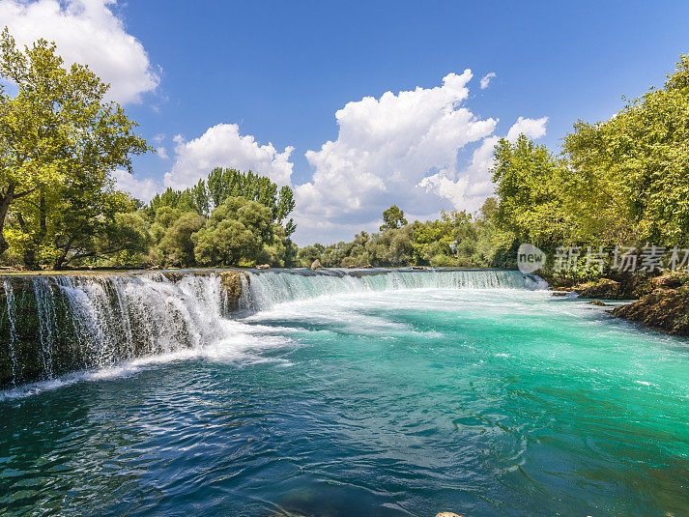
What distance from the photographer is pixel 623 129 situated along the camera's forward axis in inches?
562

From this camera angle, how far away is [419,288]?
1104 inches

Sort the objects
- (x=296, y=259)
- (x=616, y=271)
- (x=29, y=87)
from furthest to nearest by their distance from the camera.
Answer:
1. (x=296, y=259)
2. (x=616, y=271)
3. (x=29, y=87)

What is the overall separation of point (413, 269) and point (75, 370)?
3915 centimetres

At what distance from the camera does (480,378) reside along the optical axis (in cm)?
700

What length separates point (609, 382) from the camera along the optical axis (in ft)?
22.2

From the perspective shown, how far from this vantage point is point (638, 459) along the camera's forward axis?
3.99m

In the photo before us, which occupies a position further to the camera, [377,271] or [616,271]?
[377,271]

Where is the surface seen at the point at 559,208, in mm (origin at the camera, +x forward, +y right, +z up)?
(23979, 15721, 3645)

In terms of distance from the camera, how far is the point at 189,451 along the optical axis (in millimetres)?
4210

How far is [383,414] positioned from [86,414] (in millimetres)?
4838

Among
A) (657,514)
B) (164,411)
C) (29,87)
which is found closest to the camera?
(657,514)

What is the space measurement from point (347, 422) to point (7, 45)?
1695cm

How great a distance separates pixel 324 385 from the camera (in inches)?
261

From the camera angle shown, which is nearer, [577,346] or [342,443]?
[342,443]

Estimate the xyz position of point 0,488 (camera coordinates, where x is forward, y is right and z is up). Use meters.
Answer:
(3.50, -3.64, -2.44)

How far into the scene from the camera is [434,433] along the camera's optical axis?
185 inches

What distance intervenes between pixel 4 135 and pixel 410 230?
187 ft

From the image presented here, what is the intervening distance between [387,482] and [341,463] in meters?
0.63

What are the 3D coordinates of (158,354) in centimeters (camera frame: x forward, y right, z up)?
(921, -517, -267)

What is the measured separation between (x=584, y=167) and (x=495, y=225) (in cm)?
1960

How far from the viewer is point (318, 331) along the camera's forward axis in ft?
37.9

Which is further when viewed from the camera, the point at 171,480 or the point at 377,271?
the point at 377,271
